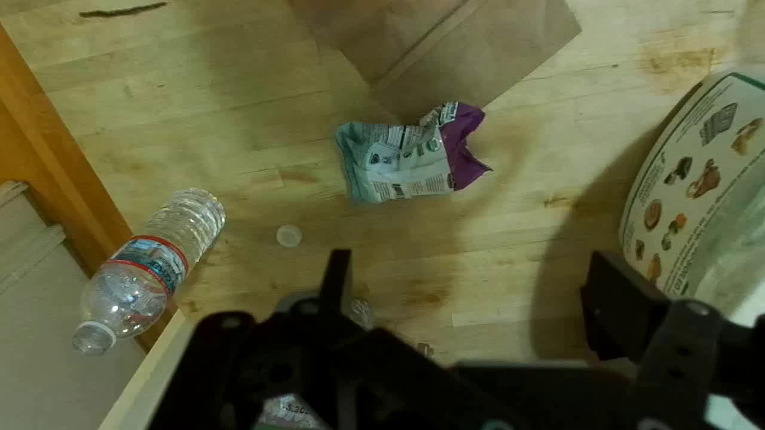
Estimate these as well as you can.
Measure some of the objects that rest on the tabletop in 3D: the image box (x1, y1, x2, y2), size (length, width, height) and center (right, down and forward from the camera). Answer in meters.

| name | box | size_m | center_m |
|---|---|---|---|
| purple and teal snack bag | [336, 102, 491, 203] | [0.129, 0.073, 0.064] | [0.027, -0.058, 0.401] |

